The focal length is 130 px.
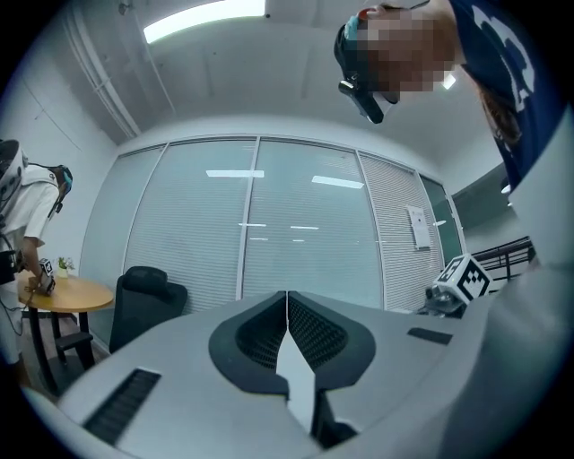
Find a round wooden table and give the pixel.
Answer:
(67, 293)

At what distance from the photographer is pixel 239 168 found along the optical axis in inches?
43.65

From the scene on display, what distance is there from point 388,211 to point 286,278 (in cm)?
117.2

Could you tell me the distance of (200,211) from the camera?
3.123ft

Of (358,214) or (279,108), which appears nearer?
(358,214)

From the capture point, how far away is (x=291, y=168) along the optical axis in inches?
45.90

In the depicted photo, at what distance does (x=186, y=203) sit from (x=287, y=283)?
1.012 meters

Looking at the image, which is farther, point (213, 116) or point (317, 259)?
point (213, 116)

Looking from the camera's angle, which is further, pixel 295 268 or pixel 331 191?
pixel 331 191

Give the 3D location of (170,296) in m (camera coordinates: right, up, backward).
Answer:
(-0.744, -0.441, -0.656)

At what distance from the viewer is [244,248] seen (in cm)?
89.4

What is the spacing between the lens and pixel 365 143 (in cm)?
145.2

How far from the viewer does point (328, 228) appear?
102.1 centimetres

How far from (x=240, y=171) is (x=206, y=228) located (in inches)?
22.04

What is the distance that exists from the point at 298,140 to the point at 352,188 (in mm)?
750

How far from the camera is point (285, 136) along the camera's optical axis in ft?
4.160

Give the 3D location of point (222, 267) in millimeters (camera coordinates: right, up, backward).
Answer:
(-434, -271, -851)

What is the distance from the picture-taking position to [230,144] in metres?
1.196
